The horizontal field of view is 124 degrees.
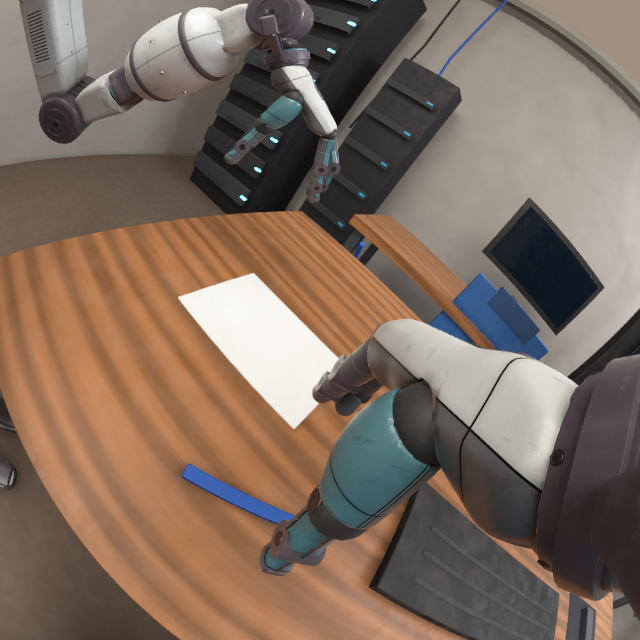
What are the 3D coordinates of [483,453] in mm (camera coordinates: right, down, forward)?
(41, 33, 61)

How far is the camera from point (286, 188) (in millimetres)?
2177

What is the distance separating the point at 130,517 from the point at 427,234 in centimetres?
226.6

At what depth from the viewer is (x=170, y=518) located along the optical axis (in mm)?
219

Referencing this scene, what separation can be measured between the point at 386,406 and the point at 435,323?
4.186ft

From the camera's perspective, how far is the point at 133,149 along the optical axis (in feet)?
6.67

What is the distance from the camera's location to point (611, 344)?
1.494 feet

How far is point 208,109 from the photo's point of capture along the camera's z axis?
2.31 meters

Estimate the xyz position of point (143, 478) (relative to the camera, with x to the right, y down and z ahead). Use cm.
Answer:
(-17.8, 16.0, 23.2)

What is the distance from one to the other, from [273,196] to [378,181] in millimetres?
840

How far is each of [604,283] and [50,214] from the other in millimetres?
3698

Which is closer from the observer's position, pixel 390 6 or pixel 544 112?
pixel 390 6

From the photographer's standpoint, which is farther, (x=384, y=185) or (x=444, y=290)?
(x=384, y=185)

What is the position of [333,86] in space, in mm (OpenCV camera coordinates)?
(89, -1541, 1529)

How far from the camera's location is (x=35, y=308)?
0.26 metres

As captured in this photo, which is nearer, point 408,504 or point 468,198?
point 408,504

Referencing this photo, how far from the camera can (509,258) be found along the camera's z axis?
1.29 m

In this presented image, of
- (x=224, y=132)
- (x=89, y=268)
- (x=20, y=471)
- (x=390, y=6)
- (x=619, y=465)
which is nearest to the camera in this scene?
(x=619, y=465)

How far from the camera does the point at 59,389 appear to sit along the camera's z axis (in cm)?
22.9

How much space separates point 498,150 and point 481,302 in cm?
132.8

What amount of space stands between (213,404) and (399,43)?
8.909 ft

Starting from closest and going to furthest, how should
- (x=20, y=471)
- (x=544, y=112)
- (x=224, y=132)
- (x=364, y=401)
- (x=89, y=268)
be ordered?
(x=364, y=401) < (x=89, y=268) < (x=20, y=471) < (x=544, y=112) < (x=224, y=132)

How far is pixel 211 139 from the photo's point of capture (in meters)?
1.93
